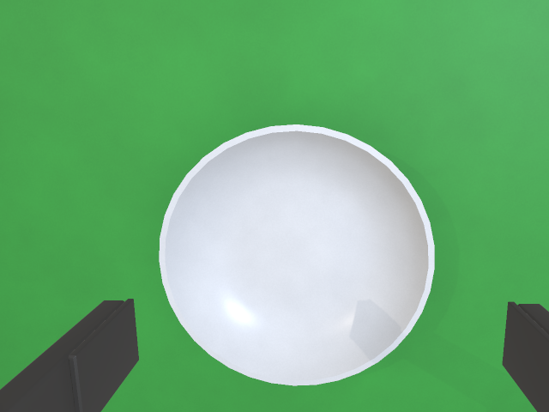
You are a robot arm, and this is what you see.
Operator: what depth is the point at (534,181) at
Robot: 22.2 centimeters.
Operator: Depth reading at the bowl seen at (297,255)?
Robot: 24.0 centimeters.
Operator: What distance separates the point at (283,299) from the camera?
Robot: 24.7 centimeters.
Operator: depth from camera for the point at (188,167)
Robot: 23.9 centimeters.
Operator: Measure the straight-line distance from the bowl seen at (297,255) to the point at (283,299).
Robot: 2.8 centimeters.
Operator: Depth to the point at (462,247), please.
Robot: 23.4 centimeters.
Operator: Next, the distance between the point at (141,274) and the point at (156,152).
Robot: 7.1 centimeters.
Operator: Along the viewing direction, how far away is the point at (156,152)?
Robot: 23.9 centimeters.
